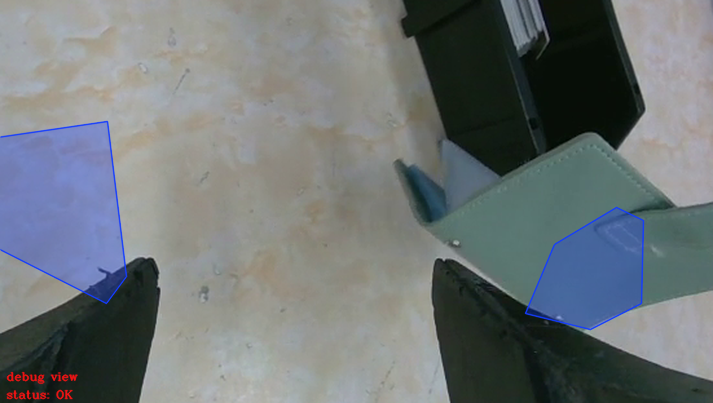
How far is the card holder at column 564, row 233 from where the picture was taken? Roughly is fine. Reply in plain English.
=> Its depth is about 24 cm.
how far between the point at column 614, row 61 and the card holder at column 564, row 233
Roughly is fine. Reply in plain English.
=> Around 22 cm.
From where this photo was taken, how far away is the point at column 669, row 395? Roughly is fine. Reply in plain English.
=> 7 cm or so.
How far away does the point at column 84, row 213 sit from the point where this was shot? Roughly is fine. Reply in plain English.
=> 27 cm.
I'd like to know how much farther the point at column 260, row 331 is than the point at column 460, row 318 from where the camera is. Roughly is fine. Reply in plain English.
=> The point at column 260, row 331 is 19 cm farther back.
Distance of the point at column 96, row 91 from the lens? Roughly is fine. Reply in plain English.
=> About 28 cm from the camera.
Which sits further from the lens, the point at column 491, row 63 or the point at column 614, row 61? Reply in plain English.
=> The point at column 614, row 61 lies farther out.
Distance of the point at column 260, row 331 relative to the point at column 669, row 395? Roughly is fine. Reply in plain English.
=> About 27 cm.
